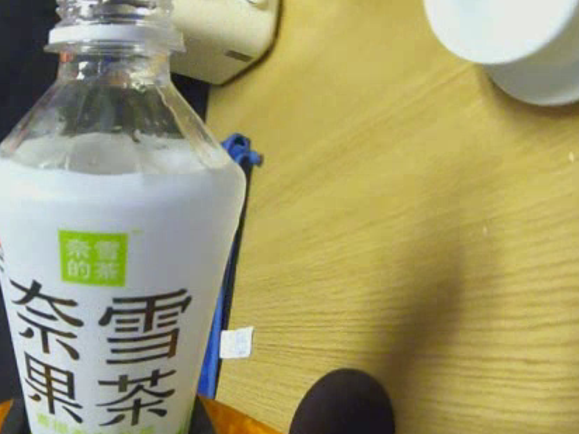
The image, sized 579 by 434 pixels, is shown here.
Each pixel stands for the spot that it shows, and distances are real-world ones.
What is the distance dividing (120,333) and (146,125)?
0.048 m

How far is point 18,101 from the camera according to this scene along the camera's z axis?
1.408ft

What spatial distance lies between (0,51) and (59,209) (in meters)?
0.495

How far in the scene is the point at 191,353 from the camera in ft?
0.325

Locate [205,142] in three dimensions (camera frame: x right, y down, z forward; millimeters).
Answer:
(-17, -17, 91)

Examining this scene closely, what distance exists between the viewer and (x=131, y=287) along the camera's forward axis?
0.079 metres

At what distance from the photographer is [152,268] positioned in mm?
80

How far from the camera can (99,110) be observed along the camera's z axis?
80 mm

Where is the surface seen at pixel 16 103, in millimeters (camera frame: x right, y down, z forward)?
(-301, -154, 427)

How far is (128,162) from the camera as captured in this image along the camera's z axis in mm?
76

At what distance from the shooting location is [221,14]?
0.361 metres

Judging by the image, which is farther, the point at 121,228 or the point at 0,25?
the point at 0,25

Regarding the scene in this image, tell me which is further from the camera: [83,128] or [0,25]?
[0,25]

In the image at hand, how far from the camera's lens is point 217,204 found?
0.086m

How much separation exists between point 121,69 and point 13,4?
0.482 m

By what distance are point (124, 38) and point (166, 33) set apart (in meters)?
0.011

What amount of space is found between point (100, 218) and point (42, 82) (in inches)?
18.98

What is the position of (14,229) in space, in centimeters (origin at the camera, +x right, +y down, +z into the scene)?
(-5.0, 0.3, 7.2)

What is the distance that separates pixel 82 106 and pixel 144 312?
4.8cm

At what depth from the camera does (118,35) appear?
8.0 centimetres
